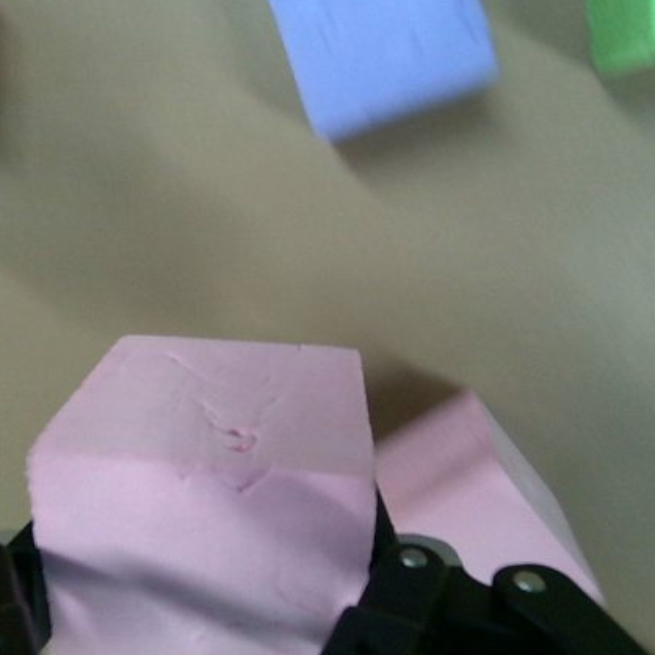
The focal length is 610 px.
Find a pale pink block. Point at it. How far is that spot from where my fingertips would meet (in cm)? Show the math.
Where the fingertips would meet: pixel (223, 515), depth ~ 16.4 cm
Pale pink block: pixel (202, 478), depth ~ 11.0 cm
Ahead = object depth - fingertip depth = 11.0 - 16.4 = -5.4 cm
Right of the fingertips ~ 0.0 cm
Down from the fingertips ~ -2.7 cm
Total distance = sqrt(ahead**2 + right**2 + down**2) = sqrt((-5.4)**2 + 0.0**2 + (-2.7)**2) = 6.0 cm
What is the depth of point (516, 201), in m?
0.240
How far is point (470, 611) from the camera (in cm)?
10.5
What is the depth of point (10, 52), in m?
0.266
